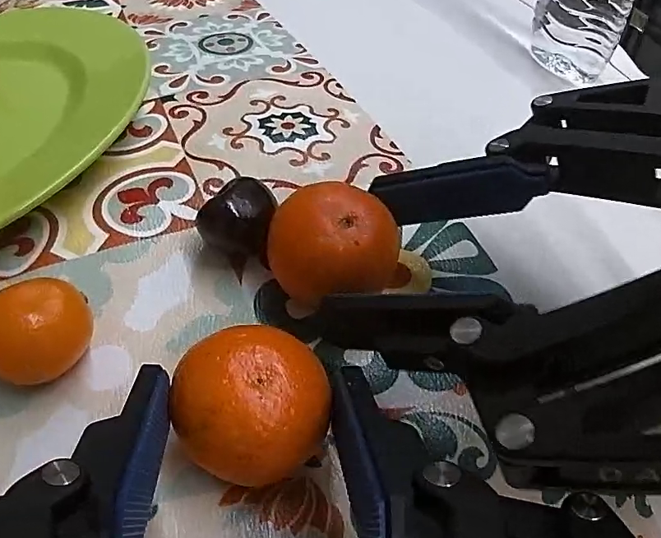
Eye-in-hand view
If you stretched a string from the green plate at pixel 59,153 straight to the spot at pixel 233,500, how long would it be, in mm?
143 mm
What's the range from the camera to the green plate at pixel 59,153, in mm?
172 mm
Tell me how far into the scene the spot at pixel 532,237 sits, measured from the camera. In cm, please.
20.0 cm
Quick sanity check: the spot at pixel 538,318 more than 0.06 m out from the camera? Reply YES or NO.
YES
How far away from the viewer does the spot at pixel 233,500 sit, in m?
0.122 m
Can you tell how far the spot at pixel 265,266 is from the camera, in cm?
17.0 cm
